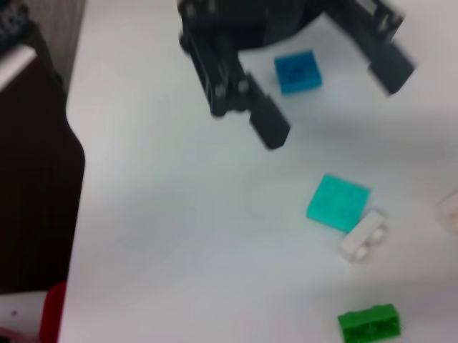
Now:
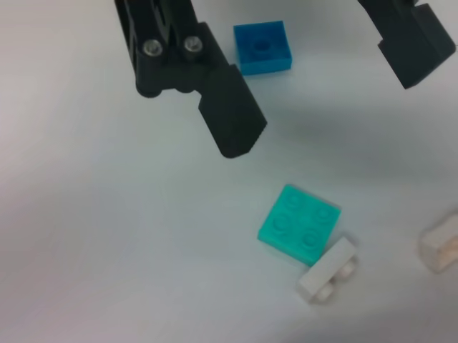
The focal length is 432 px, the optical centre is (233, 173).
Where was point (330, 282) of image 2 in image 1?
[365, 245]
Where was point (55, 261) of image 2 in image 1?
[156, 244]
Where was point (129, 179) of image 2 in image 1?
[204, 182]
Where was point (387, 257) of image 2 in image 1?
[411, 224]
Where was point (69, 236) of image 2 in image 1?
[164, 226]
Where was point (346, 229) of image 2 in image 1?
[376, 204]
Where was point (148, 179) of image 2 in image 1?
[217, 180]
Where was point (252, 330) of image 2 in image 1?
[307, 284]
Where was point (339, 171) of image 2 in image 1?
[367, 161]
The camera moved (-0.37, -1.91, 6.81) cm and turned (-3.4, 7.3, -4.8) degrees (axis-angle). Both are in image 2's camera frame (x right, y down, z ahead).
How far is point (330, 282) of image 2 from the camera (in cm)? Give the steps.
In image 1: (365, 245)
Lens distortion: small
Without the rotation = (365, 245) rotated by (3.4, -7.3, 4.8) degrees = (301, 225)
Parallax in y = 225 - 282 = -57 px
Pixels from centre = 225 - 173 = 52 px
Depth = (focal length × move down - pixels from centre × move ahead) / parallax = (432 × (-1.91) - 52 × 6.81) / (-57) = (-825.12 - 354.12) / (-57) = -1179.24 / (-57) = 20.7 cm
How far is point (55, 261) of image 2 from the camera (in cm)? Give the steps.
In image 1: (156, 244)
Lens distortion: small
Without the rotation = (156, 244) rotated by (3.4, -7.3, 4.8) degrees = (94, 211)
Parallax in y = 211 - 261 = -50 px
Pixels from centre = 211 - 173 = 38 px
Depth = (focal length × move down - pixels from centre × move ahead) / parallax = (432 × (-1.91) - 38 × 6.81) / (-50) = (-825.12 - 258.78) / (-50) = -1083.9 / (-50) = 21.7 cm
